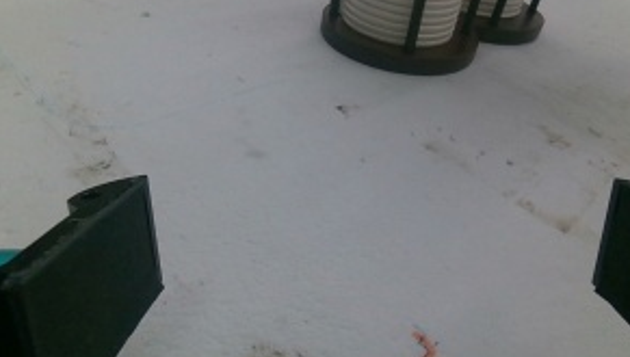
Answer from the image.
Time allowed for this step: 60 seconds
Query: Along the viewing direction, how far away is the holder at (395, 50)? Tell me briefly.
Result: Approximately 28.5 cm.
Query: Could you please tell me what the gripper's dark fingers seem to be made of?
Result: They seem to be made of dark plastic.
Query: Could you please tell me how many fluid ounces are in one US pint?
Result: 16 US fluid ounces
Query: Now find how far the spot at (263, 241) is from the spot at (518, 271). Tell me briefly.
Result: 9.5 cm
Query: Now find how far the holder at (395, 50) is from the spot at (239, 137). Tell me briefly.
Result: It's about 12.3 cm.
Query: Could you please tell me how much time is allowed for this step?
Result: 60 seconds
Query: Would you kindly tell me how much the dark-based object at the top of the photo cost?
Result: Sorry, the photo can't tell me that.
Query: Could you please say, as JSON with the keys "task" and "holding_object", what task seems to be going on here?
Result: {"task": "moving an open gripper over a white surface", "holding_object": false}
